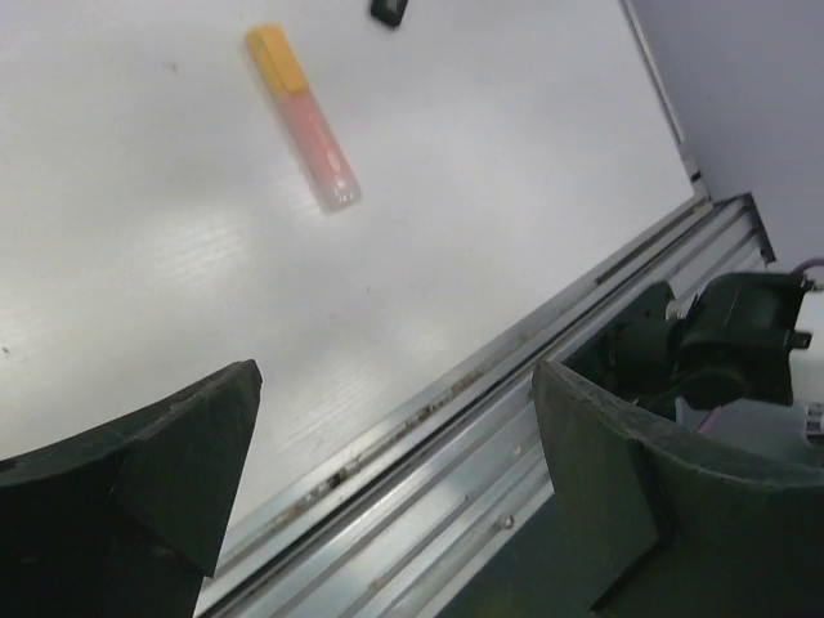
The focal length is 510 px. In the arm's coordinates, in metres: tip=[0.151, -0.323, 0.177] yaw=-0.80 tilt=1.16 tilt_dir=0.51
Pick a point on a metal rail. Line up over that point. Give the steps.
Metal rail: pixel (515, 425)
Where the gripper would land: (259, 394)
Gap right in the picture ≈ 0.195 m
Gap up in the picture ≈ -0.019 m
Picture right, in the arm's axes = (cos(yaw), sin(yaw)) = (cos(-0.80), sin(-0.80)) = (0.697, -0.717)
Picture up, in the arm's axes = (-sin(yaw), cos(yaw)) = (0.717, 0.697)
Move = gap right × picture right + gap up × picture up = 0.195 × (0.697, -0.717) + (-0.019) × (0.717, 0.697) = (0.122, -0.153) m
Target = tip + move = (0.151, -0.323) + (0.122, -0.153) = (0.273, -0.476) m
Distance to move = √(0.122² + (-0.153)²) = 0.196 m
Lined up already (within 0.02 m)? 0.196 ≥ 0.02, so no
